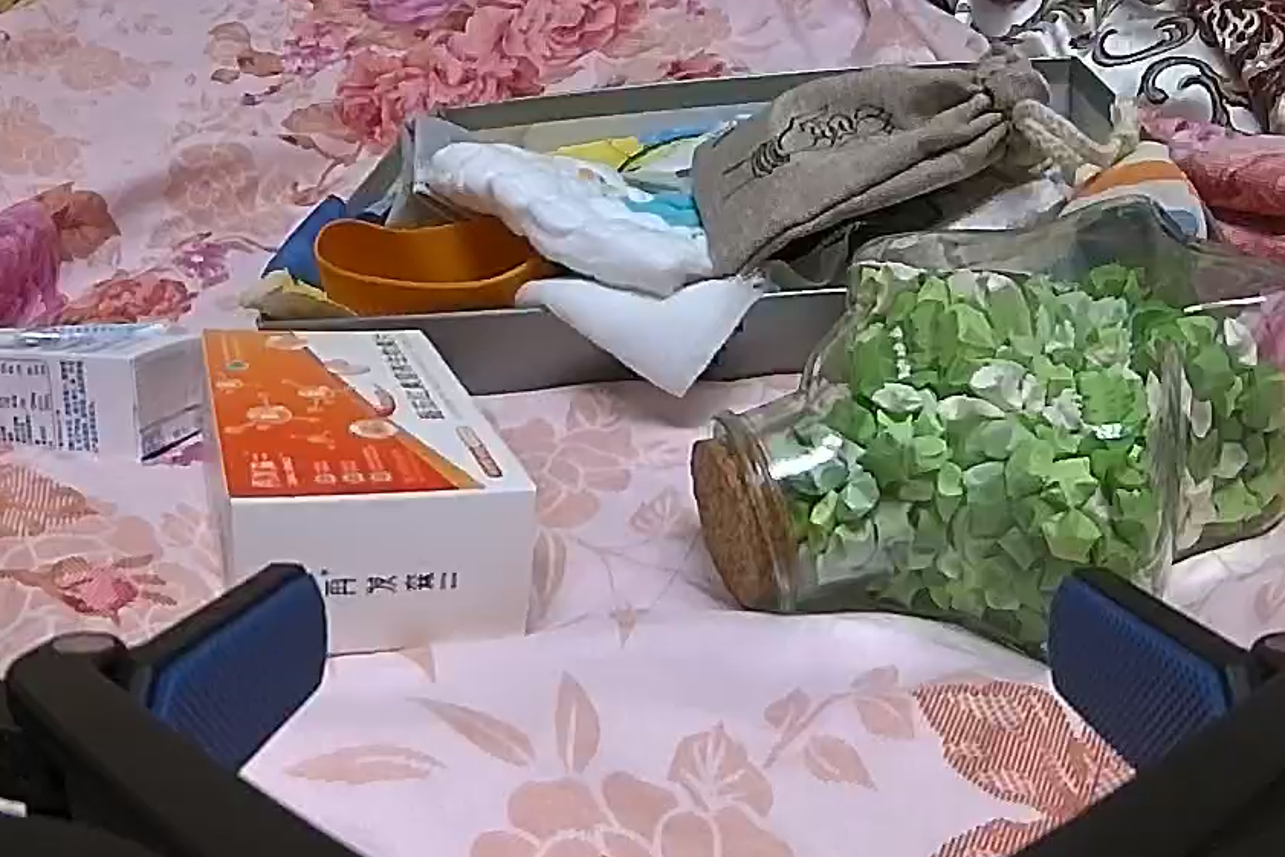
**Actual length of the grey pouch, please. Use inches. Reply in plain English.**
around 5.2 inches

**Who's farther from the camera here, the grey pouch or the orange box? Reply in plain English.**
Farther: the grey pouch

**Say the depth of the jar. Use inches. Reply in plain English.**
Close to 11.0 inches.

